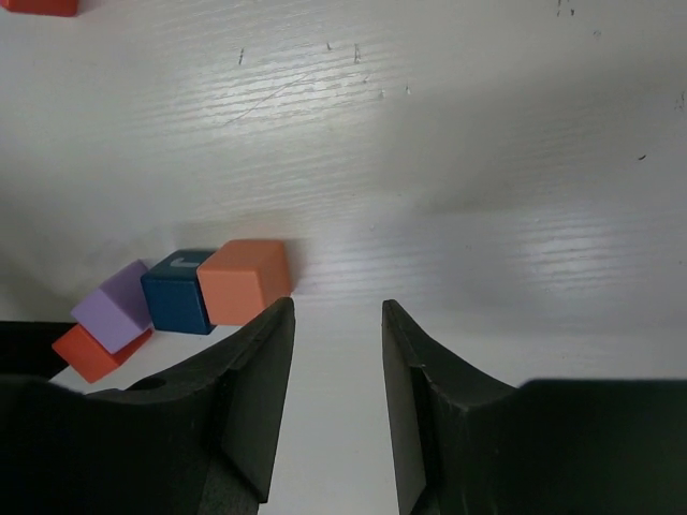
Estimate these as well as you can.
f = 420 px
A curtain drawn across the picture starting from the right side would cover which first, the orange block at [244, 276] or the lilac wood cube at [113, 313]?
the orange block

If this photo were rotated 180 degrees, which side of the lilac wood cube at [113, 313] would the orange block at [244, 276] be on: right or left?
left

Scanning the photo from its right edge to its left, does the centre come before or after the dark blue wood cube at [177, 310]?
before

